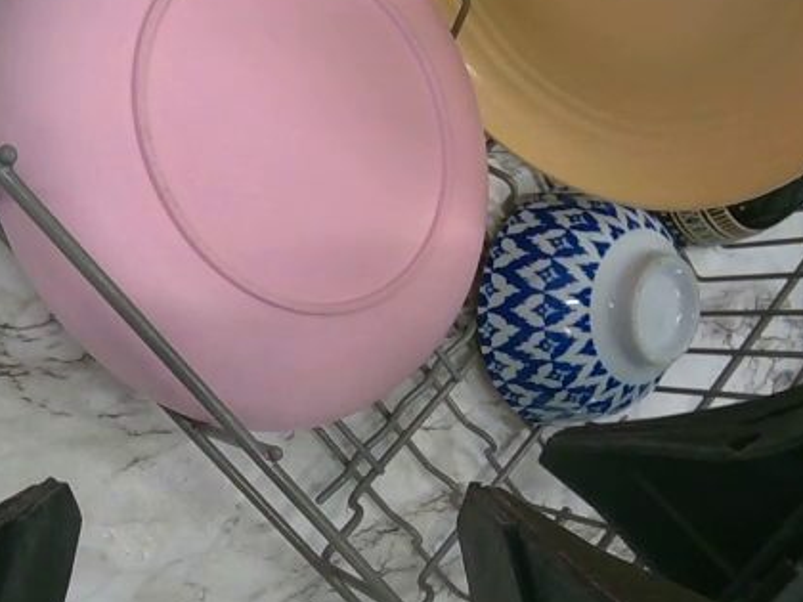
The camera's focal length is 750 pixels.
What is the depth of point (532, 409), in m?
0.36
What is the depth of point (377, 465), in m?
0.33
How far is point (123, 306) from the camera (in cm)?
18.6
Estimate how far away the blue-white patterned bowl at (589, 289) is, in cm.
33.4
